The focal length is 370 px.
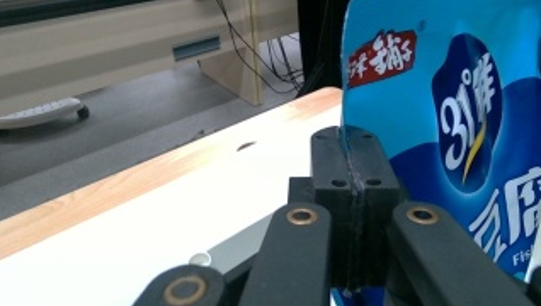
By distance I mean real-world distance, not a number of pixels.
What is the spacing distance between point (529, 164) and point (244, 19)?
1.592 meters

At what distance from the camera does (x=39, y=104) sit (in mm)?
1330

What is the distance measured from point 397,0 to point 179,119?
177.7cm

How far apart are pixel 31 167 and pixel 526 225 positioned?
5.844 feet

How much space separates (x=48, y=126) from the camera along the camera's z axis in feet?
6.011

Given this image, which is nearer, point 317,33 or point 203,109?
point 317,33

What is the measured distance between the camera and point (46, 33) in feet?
4.076

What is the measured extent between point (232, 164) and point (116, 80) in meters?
1.104

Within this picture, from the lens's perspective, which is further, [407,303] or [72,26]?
[72,26]

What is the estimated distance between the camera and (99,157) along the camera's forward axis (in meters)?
1.614

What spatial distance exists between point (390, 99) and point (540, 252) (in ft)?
1.036

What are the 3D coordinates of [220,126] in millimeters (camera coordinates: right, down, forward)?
(-230, -125, 1757)

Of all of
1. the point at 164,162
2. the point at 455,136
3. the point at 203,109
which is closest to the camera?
the point at 455,136

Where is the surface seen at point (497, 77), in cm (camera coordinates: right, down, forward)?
(10.0, -3.3, 15.3)

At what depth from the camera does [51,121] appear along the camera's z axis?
1.870m

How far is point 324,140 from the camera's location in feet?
0.389

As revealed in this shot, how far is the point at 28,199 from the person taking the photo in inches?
56.22

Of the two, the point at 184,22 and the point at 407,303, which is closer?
the point at 407,303

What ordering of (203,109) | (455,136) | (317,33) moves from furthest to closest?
(203,109)
(317,33)
(455,136)

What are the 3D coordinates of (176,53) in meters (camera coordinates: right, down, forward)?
(-0.381, -0.407, 1.526)

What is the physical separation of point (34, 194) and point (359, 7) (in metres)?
1.620

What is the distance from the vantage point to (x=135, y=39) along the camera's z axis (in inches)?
55.53

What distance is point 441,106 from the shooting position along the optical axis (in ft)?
0.465
